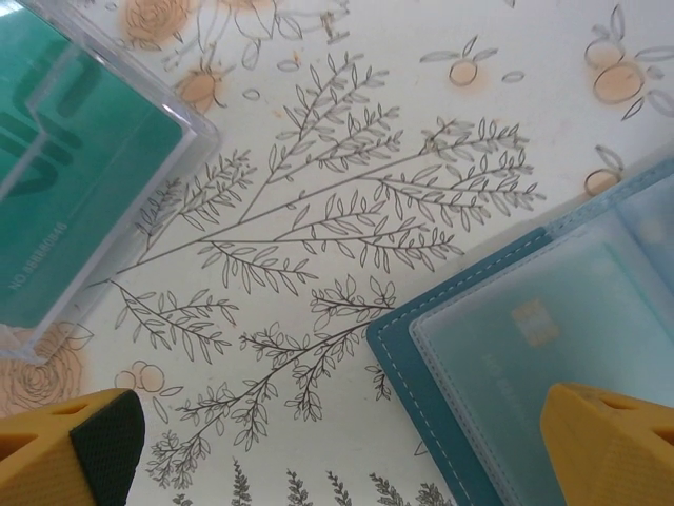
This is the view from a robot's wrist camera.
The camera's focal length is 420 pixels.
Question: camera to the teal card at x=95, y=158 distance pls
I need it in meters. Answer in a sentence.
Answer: It's about 0.125 metres away.

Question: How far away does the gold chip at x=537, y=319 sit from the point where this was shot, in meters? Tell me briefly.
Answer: Approximately 0.110 metres.

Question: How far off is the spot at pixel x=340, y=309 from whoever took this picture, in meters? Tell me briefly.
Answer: Depth: 0.128 metres.

